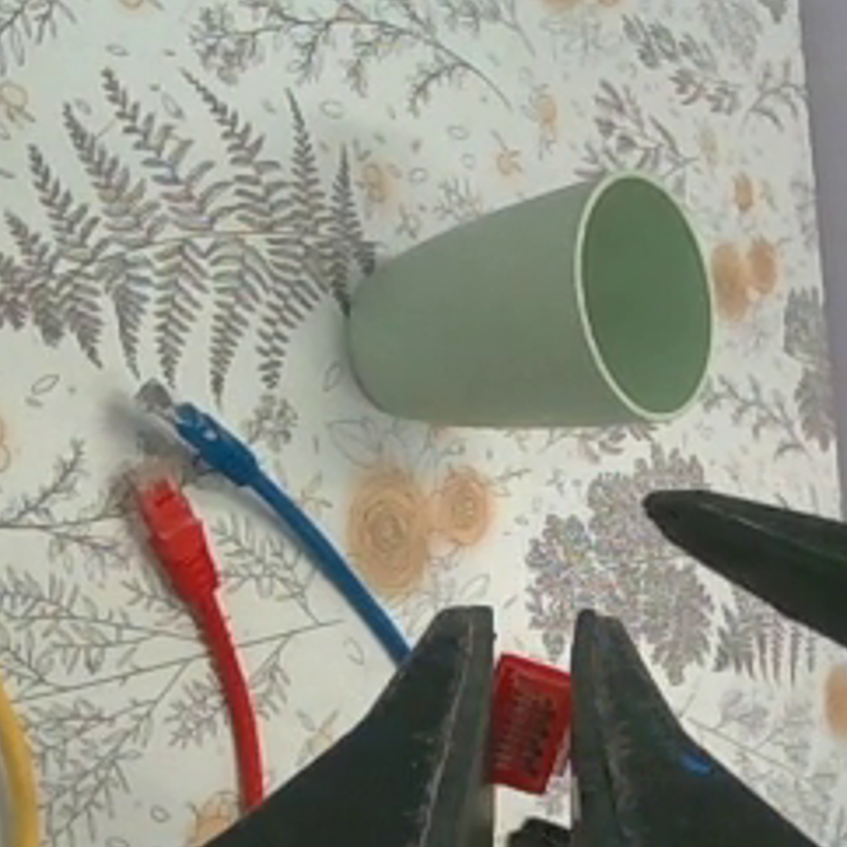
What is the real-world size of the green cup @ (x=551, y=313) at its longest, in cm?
around 11.6 centimeters

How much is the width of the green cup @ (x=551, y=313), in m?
around 0.069 meters

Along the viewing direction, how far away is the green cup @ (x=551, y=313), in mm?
around 395 millimeters

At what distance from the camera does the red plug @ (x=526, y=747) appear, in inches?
around 6.1 inches

